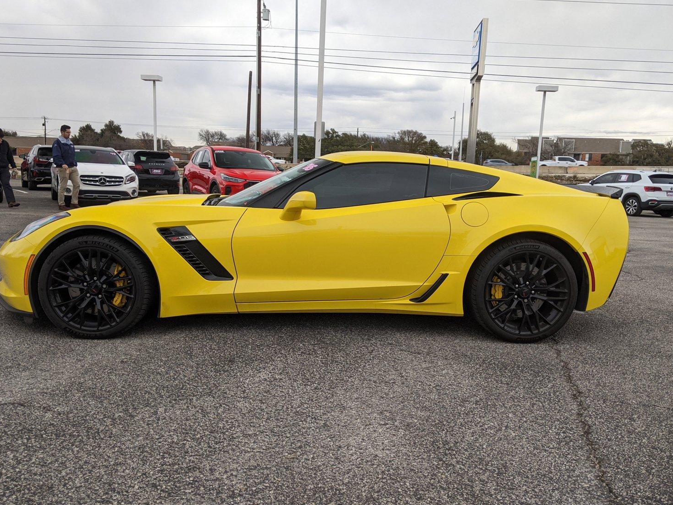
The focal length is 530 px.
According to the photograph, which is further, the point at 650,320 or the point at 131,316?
the point at 650,320

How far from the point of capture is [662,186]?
16.9m

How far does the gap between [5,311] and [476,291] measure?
11.9ft

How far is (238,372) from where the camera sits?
314cm

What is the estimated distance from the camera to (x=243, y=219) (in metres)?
3.67

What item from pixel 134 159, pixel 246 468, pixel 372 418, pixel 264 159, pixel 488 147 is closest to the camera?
pixel 246 468

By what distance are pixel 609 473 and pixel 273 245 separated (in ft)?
7.60

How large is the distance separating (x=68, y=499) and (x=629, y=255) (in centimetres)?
833

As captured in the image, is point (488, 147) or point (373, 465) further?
point (488, 147)

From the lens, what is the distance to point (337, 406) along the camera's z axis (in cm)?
274

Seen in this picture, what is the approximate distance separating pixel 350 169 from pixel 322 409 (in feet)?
6.03

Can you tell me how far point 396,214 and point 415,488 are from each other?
2.04 meters

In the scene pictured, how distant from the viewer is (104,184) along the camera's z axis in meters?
12.6

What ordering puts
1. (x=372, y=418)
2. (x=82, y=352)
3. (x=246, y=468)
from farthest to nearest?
(x=82, y=352) → (x=372, y=418) → (x=246, y=468)

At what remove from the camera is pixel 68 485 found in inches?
79.3

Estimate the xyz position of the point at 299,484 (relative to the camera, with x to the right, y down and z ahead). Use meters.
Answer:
(-0.15, 0.91, 2.07)

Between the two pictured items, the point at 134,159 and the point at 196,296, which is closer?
the point at 196,296

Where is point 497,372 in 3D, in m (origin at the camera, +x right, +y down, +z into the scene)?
(1.00, 0.74, 3.27)

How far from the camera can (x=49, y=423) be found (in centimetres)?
247

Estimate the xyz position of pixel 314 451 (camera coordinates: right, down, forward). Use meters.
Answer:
(-0.10, 0.87, 2.31)

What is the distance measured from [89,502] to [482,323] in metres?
2.74

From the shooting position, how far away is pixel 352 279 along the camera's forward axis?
3699 mm

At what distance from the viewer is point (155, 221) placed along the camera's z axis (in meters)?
3.65
